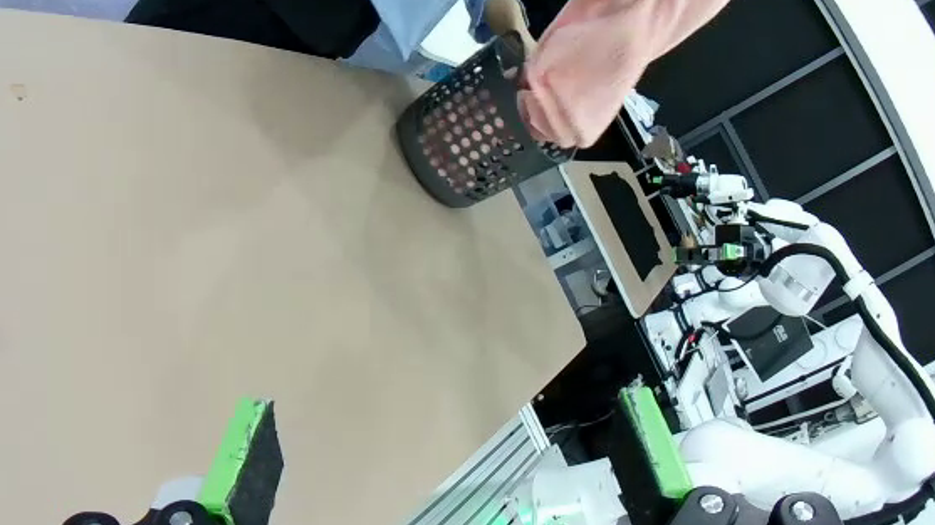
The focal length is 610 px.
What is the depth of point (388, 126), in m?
0.927
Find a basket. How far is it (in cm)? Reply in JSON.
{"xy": [467, 141], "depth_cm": 85.1}
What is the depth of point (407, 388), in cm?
68.1
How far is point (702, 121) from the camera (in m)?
4.722
